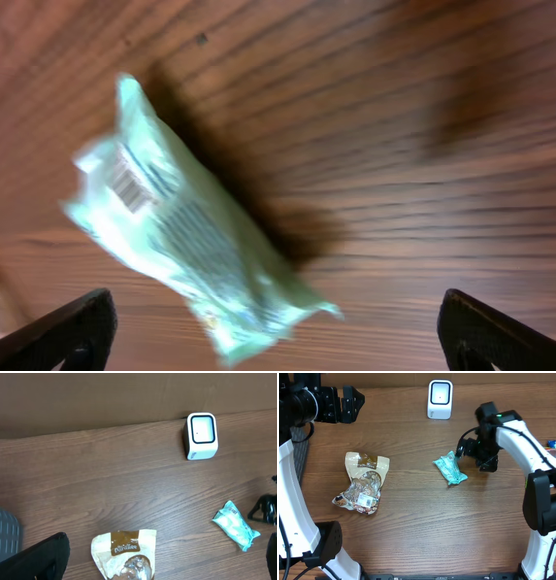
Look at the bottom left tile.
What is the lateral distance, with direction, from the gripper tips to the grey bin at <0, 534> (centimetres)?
Left by 31.9 centimetres.
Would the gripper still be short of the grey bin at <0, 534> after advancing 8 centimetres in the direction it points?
Yes.
